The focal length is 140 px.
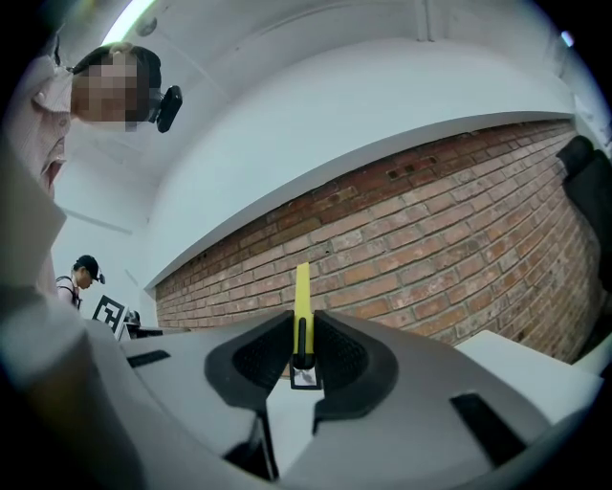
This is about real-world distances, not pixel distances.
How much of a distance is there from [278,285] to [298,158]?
0.48m

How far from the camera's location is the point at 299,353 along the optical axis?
9.3 centimetres

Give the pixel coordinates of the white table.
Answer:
(520,360)

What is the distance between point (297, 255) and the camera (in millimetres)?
548

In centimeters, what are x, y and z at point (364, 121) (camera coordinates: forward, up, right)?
(40.5, 43.6, 20.5)

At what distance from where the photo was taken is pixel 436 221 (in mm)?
378

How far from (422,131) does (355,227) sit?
425mm

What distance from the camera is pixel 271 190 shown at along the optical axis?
1.591ft

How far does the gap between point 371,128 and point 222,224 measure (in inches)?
26.93

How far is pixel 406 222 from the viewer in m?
0.42

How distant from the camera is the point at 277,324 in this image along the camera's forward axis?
0.08 meters

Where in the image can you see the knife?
(301, 293)

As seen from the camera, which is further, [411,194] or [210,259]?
[210,259]

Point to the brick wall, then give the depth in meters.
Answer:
[411, 238], 0.403 meters

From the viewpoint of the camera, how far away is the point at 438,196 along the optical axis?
388 mm

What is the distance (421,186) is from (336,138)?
0.35 meters

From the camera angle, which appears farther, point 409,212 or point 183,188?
point 183,188

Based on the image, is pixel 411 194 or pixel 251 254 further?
pixel 251 254

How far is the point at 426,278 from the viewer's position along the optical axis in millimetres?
360

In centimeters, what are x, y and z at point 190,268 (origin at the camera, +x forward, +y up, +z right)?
(85.2, -18.0, -82.4)
